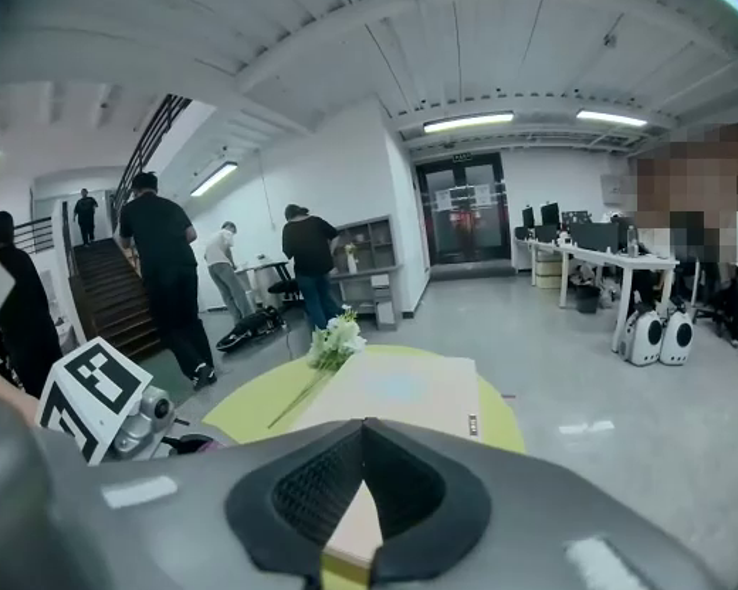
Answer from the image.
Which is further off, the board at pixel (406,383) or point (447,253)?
Point (447,253) is the more distant one.

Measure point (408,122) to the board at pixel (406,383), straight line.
About 348.0 centimetres apart.

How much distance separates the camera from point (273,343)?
195.9 centimetres, roughly.

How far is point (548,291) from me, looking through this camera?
Around 276.2 centimetres.

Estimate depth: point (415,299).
Somewhere near 287.6 centimetres.

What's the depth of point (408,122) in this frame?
Maybe 260.4 centimetres.

